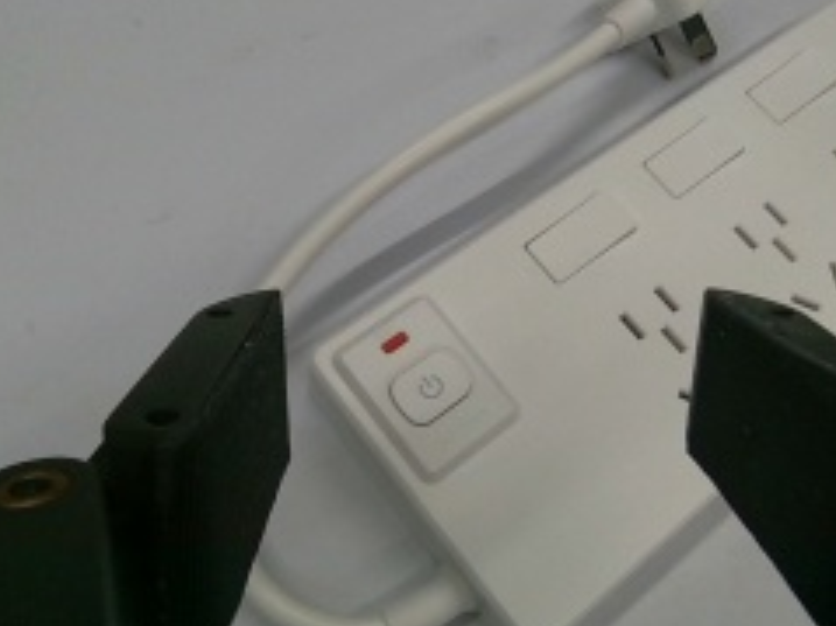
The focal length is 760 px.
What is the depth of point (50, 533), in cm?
6.5
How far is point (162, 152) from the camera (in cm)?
22.2
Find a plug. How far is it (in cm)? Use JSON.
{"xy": [669, 1], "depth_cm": 22.4}
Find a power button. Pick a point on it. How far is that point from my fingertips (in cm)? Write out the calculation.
Where the fingertips would meet: pixel (508, 353), depth ≈ 11.2 cm
Power button: pixel (431, 389), depth ≈ 17.7 cm
Ahead = object depth − fingertip depth = 17.7 − 11.2 = 6.5 cm
Right of the fingertips ≈ -1.2 cm
Down from the fingertips ≈ 1.0 cm
Distance = √(ahead² + right² + down²) = √(6.5² + (-1.2)² + 1.0²) = 6.7 cm
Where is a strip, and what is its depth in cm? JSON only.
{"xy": [750, 250], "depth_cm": 20.2}
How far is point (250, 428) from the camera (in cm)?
9.0
